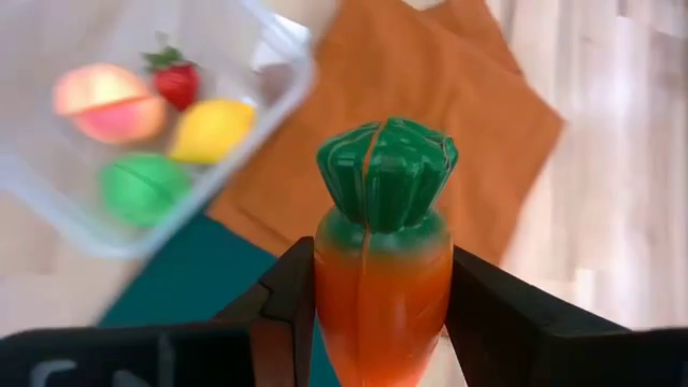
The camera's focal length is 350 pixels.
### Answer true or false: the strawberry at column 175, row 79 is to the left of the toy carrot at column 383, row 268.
true

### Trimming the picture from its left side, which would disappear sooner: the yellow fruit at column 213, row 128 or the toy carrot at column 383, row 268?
the yellow fruit

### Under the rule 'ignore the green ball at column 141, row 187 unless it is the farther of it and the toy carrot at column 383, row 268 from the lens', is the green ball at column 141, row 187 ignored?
no

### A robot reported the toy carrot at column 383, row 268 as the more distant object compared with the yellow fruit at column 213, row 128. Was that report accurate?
no

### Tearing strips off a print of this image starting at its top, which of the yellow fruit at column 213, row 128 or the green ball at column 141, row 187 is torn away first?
the yellow fruit

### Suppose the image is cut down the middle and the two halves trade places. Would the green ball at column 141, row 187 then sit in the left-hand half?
no

